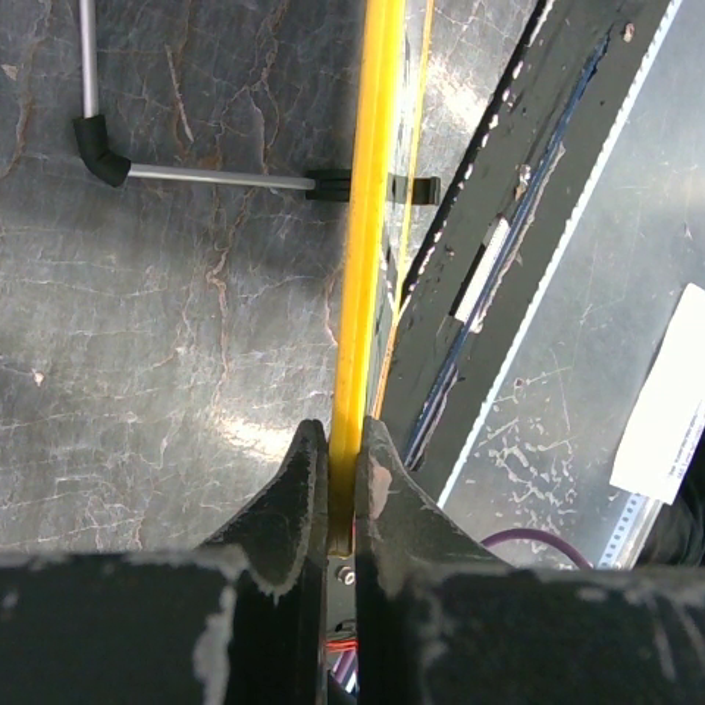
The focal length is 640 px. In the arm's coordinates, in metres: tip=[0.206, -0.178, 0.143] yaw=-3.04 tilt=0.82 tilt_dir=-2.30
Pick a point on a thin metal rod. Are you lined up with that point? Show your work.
Thin metal rod: pixel (140, 172)
Spot straight below the gripper: (124, 303)
Offset right in the picture ≈ 0.012 m
Offset up in the picture ≈ 0.049 m
Picture right, in the arm's axes = (cos(yaw), sin(yaw)) = (cos(-3.04), sin(-3.04)) = (-0.995, -0.101)
Picture up, in the arm's axes = (-sin(yaw), cos(yaw)) = (0.101, -0.995)
Move = offset right × picture right + offset up × picture up = 0.012 × (-0.995, -0.101) + 0.049 × (0.101, -0.995) = (-0.007, -0.050) m
Target = tip + move = (0.206, -0.178) + (-0.007, -0.050) = (0.199, -0.228) m
Length of the move = √((-0.007)² + (-0.050)²) = 0.050 m
Lined up (within 0.02 m)? 0.050 ≥ 0.02, so no
